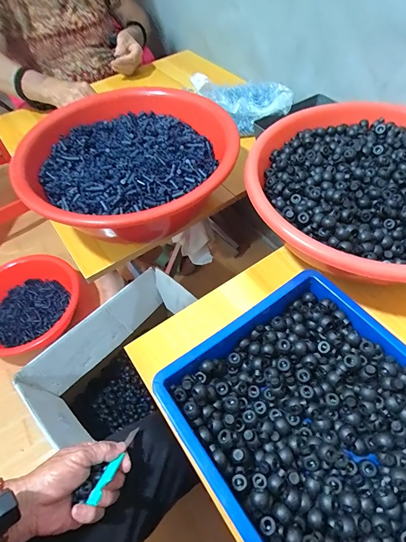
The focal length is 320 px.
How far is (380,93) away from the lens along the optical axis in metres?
0.58

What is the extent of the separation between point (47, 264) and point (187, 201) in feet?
2.73

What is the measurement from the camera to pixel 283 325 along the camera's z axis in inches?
16.02

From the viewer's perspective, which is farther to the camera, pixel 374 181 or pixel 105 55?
pixel 105 55

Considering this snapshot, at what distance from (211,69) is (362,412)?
3.449 ft

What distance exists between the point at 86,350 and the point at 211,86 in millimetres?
640

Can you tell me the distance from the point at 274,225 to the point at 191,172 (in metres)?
0.18

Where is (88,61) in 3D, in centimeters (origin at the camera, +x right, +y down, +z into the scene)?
(-32.6, -59.6, 92.1)

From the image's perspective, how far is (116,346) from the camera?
31.99 inches

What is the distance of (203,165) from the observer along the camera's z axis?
1.783 ft

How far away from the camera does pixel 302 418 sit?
35.7 cm

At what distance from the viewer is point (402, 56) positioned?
0.53 metres

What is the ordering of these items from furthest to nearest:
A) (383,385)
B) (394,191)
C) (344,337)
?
(394,191), (344,337), (383,385)

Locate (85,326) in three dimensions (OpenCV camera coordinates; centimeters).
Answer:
(-26.3, 12.4, 72.4)

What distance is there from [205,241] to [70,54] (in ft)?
2.25

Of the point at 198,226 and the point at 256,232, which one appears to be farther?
the point at 256,232

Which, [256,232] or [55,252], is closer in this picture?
[256,232]

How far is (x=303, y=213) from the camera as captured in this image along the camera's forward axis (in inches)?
17.07

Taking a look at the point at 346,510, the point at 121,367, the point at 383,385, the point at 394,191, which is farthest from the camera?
the point at 121,367

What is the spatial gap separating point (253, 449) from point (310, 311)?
0.17 meters

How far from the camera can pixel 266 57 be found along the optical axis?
74.0 cm

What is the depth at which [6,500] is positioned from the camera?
319 millimetres

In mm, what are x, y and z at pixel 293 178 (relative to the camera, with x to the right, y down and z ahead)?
(136, -138, 487)
